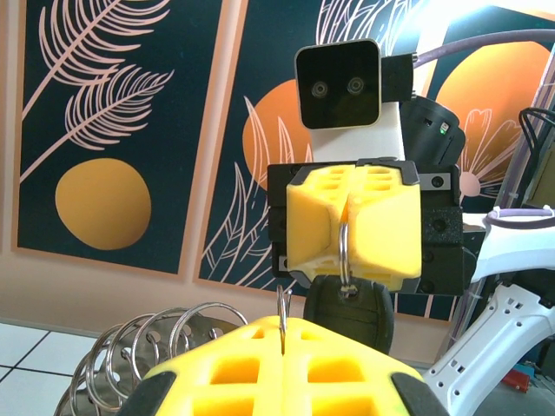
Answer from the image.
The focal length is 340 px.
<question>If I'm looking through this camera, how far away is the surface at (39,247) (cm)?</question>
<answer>65.5 cm.</answer>
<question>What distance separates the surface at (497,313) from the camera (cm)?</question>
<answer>41.6 cm.</answer>
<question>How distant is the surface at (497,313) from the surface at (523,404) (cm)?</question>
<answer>46.9 cm.</answer>
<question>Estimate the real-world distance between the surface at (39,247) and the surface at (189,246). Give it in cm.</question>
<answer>28.8 cm.</answer>
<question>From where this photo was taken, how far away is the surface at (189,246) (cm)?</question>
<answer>67.6 cm.</answer>
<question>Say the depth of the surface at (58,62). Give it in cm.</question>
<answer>58.0 cm.</answer>
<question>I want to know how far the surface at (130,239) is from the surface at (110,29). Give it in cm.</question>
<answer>37.2 cm.</answer>
